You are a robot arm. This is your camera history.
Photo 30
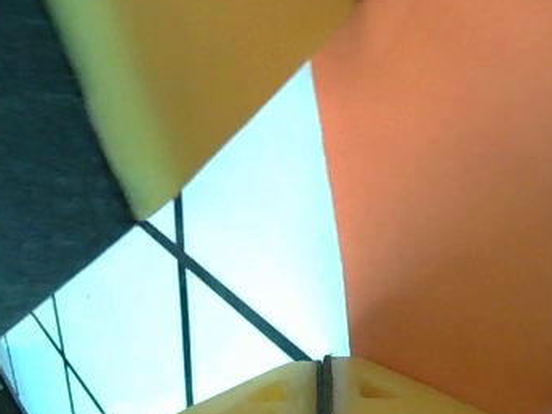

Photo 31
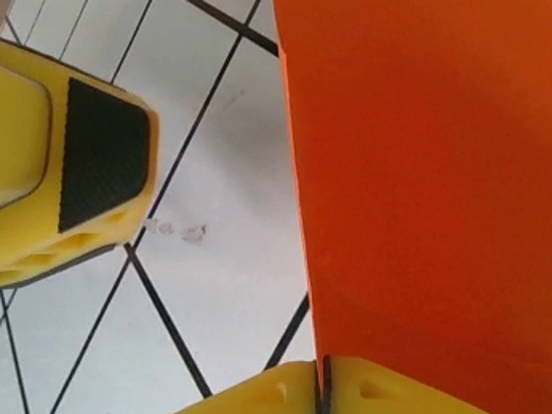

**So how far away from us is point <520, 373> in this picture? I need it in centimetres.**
11.7 centimetres

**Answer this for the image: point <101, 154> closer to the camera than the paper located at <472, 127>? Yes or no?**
yes

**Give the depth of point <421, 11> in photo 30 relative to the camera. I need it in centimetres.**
7.1 centimetres

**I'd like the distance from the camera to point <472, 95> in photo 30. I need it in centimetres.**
6.9 centimetres

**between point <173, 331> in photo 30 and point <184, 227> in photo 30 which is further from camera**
point <173, 331> in photo 30

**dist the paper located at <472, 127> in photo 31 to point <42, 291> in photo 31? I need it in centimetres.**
25.8 centimetres

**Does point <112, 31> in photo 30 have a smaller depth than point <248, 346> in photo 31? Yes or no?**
yes

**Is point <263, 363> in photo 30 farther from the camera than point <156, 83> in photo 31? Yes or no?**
no

